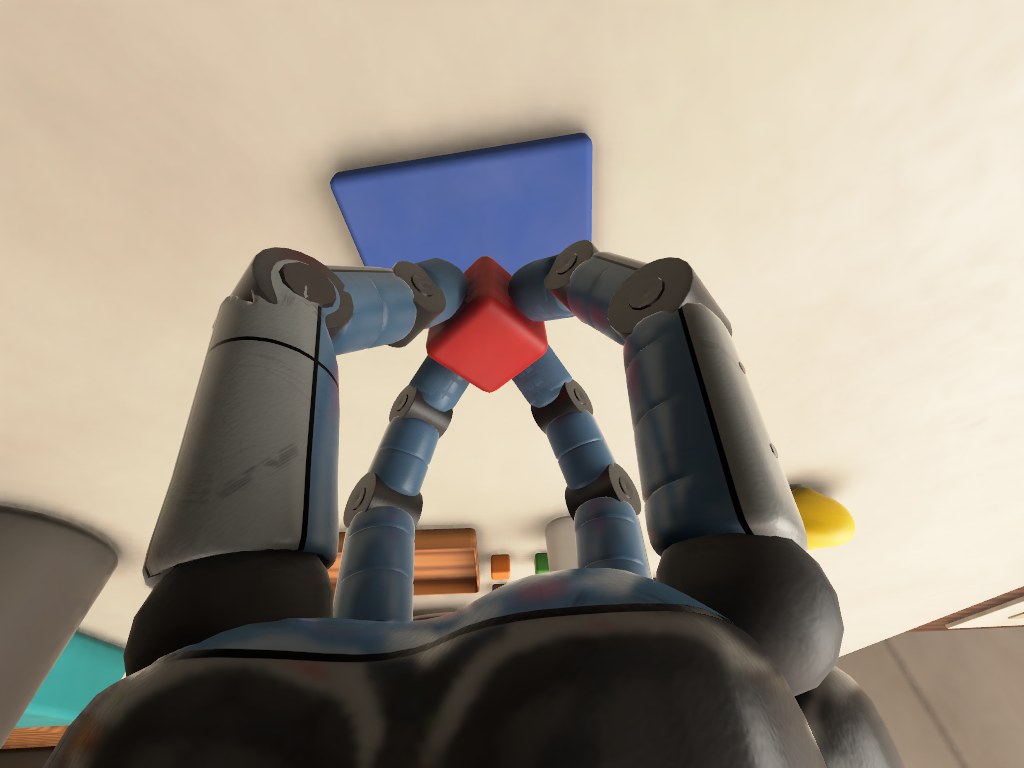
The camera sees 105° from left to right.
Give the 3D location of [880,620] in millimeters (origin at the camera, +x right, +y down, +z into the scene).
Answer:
(958, 615, 1028)

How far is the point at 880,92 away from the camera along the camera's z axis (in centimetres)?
21.8

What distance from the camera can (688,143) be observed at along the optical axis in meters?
0.23

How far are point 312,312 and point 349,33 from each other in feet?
0.68

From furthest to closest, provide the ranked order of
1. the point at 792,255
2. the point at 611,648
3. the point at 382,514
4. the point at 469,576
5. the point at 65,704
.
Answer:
the point at 65,704
the point at 469,576
the point at 792,255
the point at 382,514
the point at 611,648

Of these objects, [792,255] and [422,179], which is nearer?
[422,179]

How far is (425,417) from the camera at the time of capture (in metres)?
0.13

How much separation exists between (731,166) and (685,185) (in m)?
0.03

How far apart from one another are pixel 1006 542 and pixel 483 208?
1.06 meters

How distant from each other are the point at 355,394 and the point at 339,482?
6.20 inches

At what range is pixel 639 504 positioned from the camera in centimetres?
12.6

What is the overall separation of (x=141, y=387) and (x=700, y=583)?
459mm

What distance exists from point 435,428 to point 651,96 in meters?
0.21

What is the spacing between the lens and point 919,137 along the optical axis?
0.770 ft

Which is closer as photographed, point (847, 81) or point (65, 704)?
point (847, 81)

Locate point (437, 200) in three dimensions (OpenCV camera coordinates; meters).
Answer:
(-0.043, -0.107, 0.230)

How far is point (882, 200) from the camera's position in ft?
0.85

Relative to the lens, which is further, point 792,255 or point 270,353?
point 792,255

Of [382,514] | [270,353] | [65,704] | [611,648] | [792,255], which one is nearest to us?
[611,648]

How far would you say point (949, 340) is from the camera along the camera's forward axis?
35.0cm

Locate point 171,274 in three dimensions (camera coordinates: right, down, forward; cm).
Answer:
(-23.6, -7.6, 27.4)

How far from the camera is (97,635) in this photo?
2.707ft

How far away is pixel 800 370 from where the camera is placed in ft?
1.21
